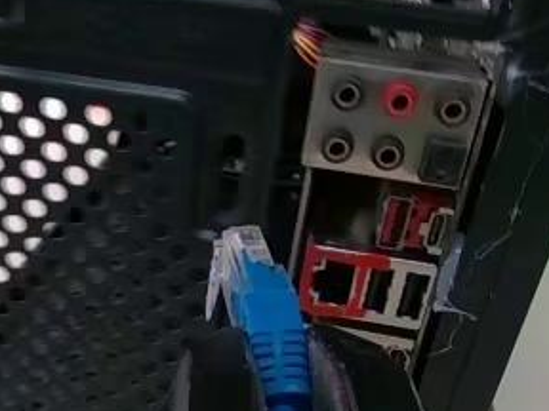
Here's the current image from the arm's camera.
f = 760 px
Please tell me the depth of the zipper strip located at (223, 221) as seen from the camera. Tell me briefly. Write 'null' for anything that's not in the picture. null
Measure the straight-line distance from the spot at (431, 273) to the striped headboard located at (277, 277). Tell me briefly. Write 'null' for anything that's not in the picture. null
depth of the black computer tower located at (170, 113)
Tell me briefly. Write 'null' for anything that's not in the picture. Looks like 17.0 centimeters.
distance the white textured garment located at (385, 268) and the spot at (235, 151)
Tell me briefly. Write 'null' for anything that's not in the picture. null
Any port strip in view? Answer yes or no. yes
